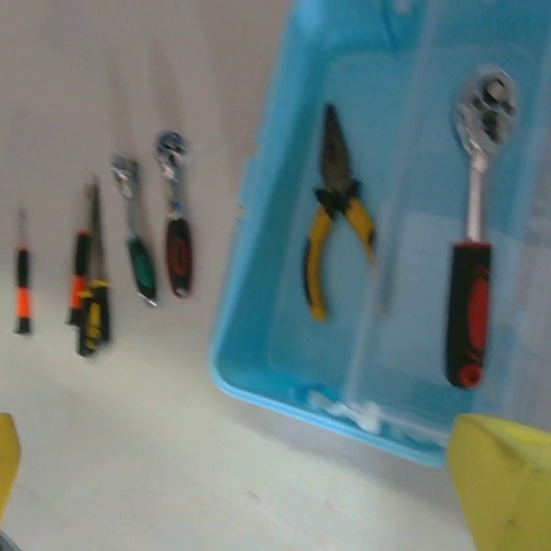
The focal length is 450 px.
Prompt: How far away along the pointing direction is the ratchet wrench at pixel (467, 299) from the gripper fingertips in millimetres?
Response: 107 millimeters.

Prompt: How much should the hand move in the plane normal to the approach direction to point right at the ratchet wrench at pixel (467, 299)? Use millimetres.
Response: 105 millimeters to the right, 28 millimeters down.

